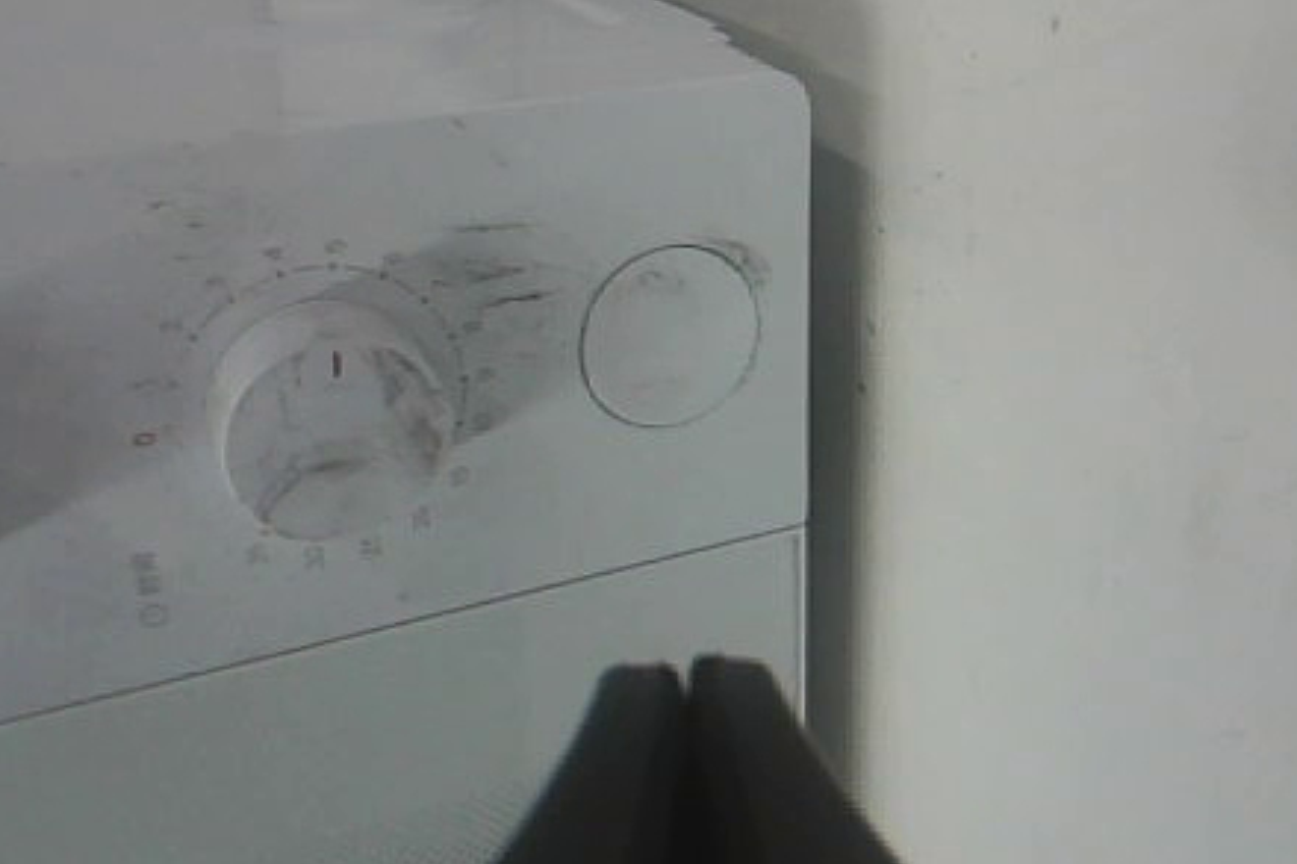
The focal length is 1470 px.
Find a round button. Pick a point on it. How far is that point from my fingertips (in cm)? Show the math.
Where the fingertips would meet: at (679, 771), depth ~ 12.0 cm
Round button: at (667, 337), depth ~ 26.8 cm
Forward = object depth - fingertip depth = 26.8 - 12.0 = 14.8 cm
Right of the fingertips ~ -0.2 cm
Down from the fingertips ~ -4.1 cm
Total distance = sqrt(forward**2 + right**2 + down**2) = sqrt(14.8**2 + (-0.2)**2 + (-4.1)**2) = 15.4 cm
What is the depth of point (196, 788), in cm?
26.5
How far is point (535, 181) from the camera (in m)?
0.248
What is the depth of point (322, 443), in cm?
23.2
